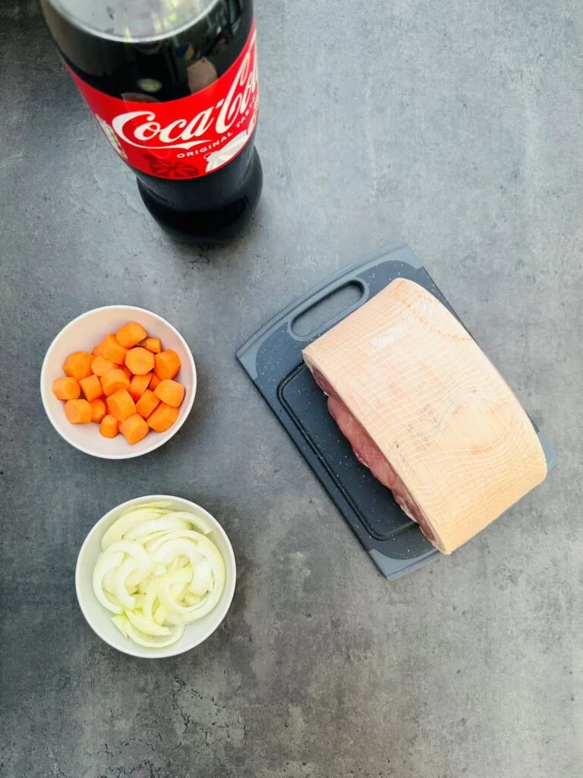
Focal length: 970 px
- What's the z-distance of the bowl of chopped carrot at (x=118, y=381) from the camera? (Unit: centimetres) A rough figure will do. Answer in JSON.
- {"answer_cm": 79}
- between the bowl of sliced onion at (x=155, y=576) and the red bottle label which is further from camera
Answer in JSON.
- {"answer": "bowl of sliced onion"}
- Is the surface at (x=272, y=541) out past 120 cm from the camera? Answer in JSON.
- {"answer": false}
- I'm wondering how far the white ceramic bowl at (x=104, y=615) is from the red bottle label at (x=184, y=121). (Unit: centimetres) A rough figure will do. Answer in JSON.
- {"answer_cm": 40}
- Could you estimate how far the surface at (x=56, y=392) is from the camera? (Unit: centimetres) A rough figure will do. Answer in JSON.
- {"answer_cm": 78}
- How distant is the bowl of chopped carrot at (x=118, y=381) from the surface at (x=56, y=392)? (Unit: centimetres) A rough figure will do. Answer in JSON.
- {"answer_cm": 5}
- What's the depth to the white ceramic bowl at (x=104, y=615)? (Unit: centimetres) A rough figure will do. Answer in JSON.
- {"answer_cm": 78}
